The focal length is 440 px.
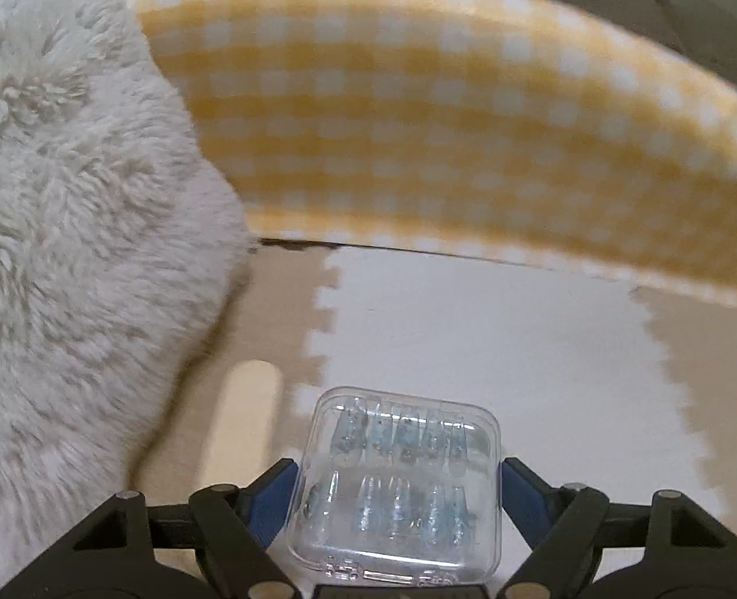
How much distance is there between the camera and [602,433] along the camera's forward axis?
0.24m

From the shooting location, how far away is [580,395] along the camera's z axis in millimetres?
267

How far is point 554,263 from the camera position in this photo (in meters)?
0.37

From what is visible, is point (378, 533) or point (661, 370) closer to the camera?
point (378, 533)

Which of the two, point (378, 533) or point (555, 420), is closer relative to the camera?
point (378, 533)

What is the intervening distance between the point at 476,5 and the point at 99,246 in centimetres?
25.3

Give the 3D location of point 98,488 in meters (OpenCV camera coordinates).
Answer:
(-0.128, 0.081, 0.159)

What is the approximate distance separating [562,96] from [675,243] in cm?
19.4

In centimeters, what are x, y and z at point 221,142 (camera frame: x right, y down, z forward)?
(-11.5, -12.6, 31.3)

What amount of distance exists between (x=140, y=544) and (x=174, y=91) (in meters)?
0.26

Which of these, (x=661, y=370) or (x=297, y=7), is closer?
(x=297, y=7)

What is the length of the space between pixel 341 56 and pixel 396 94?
1.79 inches

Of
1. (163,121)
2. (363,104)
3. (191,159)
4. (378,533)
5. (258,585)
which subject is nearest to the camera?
(258,585)

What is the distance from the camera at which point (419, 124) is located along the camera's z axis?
0.29 metres

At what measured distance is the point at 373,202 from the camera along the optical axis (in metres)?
0.36

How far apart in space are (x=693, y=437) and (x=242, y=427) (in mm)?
309

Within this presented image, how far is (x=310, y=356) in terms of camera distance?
0.931ft

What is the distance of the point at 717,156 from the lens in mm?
241

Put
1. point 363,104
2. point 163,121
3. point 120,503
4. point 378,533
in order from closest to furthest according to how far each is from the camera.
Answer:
point 120,503 < point 378,533 < point 163,121 < point 363,104

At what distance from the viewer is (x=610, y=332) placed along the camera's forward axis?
316 millimetres

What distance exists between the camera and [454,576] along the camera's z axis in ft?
0.36

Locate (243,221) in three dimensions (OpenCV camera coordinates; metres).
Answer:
(-0.091, -0.058, 0.307)

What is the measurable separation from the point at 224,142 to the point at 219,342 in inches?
6.11
